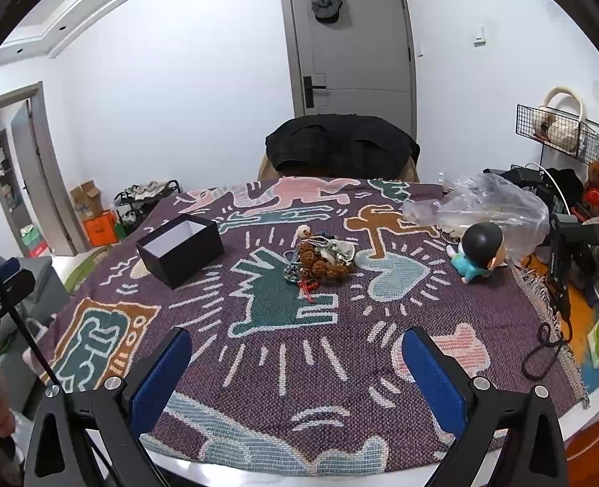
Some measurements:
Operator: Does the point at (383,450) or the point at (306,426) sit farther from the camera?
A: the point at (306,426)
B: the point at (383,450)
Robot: A
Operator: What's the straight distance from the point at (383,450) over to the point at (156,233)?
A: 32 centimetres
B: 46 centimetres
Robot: B
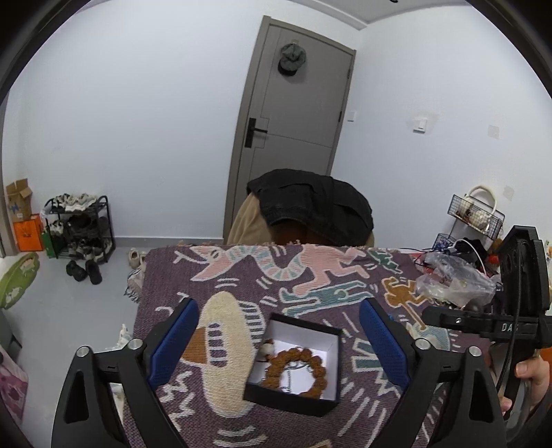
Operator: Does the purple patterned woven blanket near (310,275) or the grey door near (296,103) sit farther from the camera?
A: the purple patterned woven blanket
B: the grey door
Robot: B
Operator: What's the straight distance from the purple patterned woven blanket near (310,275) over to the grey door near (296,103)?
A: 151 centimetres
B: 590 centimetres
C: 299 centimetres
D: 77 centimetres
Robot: A
